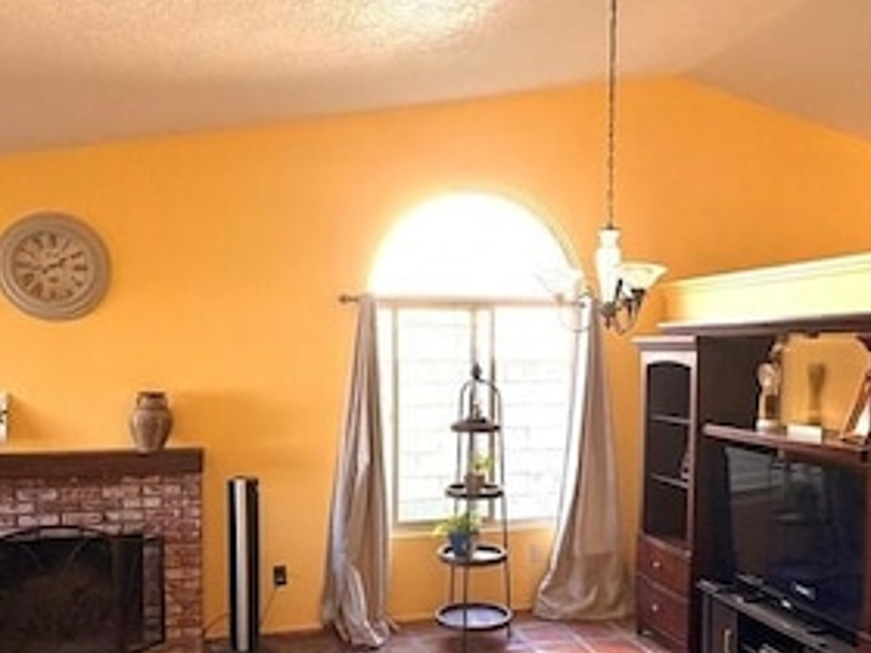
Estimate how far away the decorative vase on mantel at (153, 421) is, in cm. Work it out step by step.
Opposite edges: (151, 390), (151, 452)
True size ≈ 32.5 cm
Size in pixels = 452 − 390 = 62 px
Focal length ≈ 860 px
Distance = focal length × true size ÷ size in pixels = 860 × 32.5 ÷ 62 = 450.8 cm
